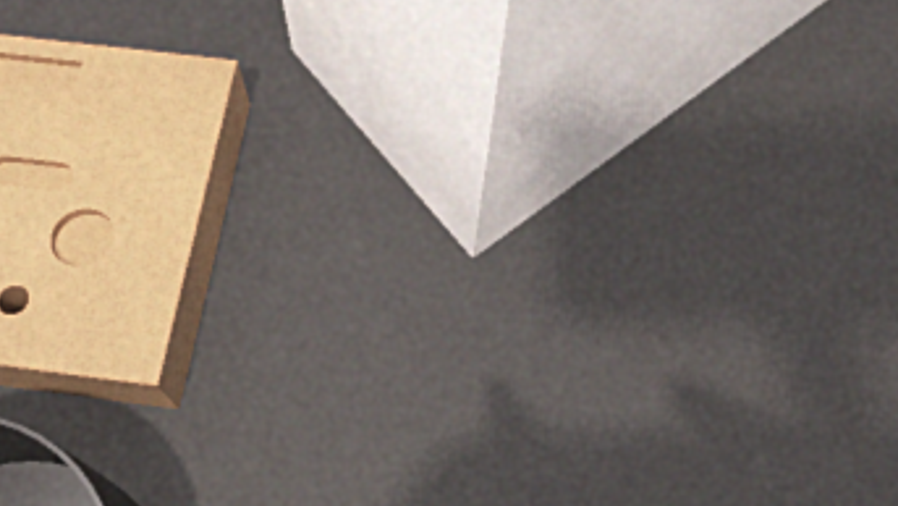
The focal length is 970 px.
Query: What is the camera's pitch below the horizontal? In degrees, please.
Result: 67°
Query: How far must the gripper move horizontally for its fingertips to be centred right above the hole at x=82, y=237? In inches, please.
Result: 6 inches
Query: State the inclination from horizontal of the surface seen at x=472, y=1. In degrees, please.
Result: 90°
